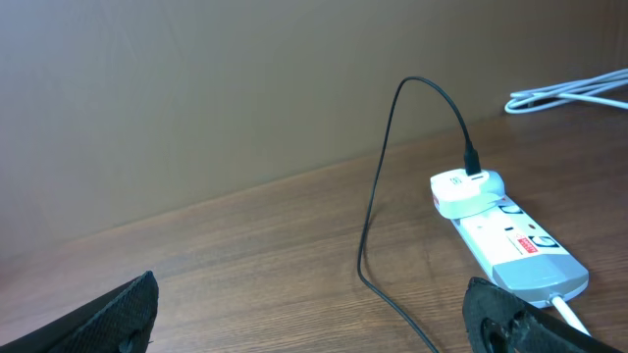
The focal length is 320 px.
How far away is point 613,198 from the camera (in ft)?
1.082

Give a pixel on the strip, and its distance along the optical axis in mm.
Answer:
(511, 238), 294 mm

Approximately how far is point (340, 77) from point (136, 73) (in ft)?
1.202

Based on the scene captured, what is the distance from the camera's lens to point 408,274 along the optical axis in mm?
330

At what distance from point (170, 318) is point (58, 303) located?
0.857 ft

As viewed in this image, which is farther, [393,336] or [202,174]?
[202,174]

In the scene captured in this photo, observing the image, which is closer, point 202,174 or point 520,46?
point 520,46

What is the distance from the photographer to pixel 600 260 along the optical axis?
0.900 ft

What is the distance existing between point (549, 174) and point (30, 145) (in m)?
0.897

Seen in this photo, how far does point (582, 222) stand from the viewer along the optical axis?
316 mm

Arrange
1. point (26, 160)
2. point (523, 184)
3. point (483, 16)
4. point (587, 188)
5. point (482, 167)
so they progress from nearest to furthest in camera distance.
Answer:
point (587, 188)
point (523, 184)
point (482, 167)
point (483, 16)
point (26, 160)

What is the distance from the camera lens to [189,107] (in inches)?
23.39

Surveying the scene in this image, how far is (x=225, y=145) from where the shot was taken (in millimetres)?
628

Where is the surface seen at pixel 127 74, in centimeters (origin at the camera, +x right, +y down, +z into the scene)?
(-33.1, -18.3, 56.9)

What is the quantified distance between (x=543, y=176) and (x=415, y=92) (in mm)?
257

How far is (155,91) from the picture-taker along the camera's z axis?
58.2 centimetres

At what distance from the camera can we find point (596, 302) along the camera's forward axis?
0.245 meters

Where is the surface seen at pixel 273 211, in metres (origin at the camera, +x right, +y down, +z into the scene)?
(-0.064, 0.061, 0.543)
